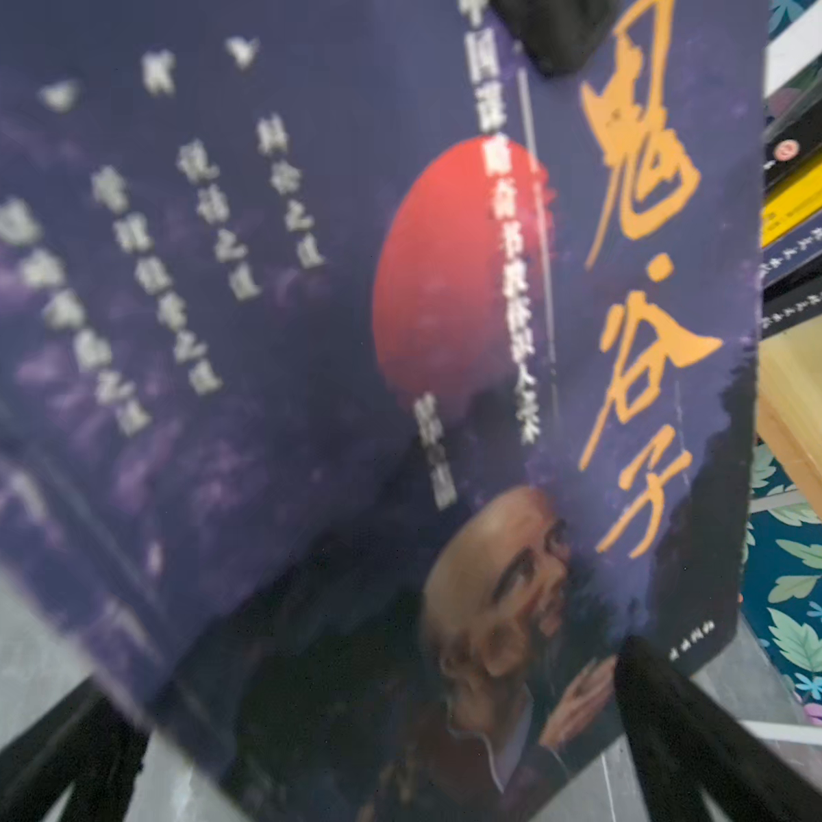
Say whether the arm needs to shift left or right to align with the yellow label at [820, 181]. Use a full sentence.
Relative to the end effector, the yellow label at [820, 181] falls on the right.

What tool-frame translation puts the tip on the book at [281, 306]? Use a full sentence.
My fingers reach the book at [281, 306] once I move 1.1 cm left, 7.2 cm up and 0.8 cm back.

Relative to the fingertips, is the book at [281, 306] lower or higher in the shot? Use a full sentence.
In the shot, the book at [281, 306] appears higher than the fingertips.

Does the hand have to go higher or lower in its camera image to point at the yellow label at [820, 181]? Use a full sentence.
To aim directly at the yellow label at [820, 181], the end effector must shift, in its own camera frame, up.

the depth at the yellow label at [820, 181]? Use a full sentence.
In this image, the depth of the yellow label at [820, 181] is roughly 16.3 cm.

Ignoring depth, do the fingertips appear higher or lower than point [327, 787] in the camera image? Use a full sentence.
The fingertips are higher in the camera image.

